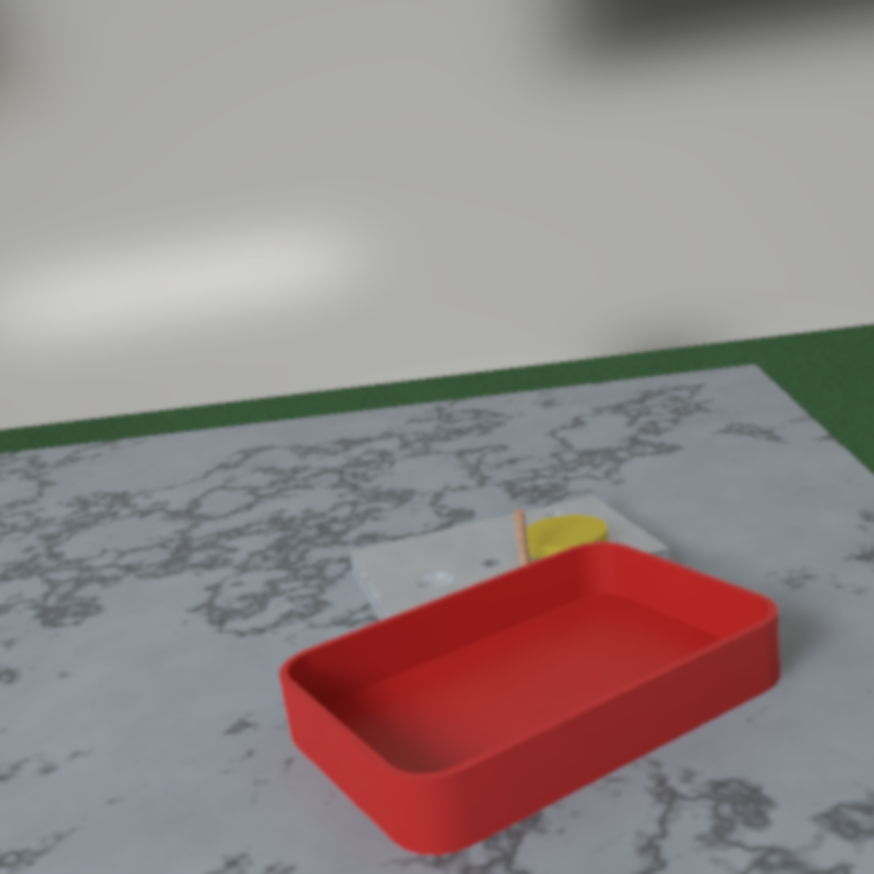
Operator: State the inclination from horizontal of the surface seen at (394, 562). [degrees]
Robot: Approx. 0 deg.
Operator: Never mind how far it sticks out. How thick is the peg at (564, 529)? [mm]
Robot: Approx. 48 mm.
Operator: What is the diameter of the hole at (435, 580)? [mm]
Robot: Approx. 21 mm.
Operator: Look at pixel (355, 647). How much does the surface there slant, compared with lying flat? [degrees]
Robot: Approx. 89 deg.
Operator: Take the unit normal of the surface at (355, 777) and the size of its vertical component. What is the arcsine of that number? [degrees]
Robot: Approx. 0 deg.
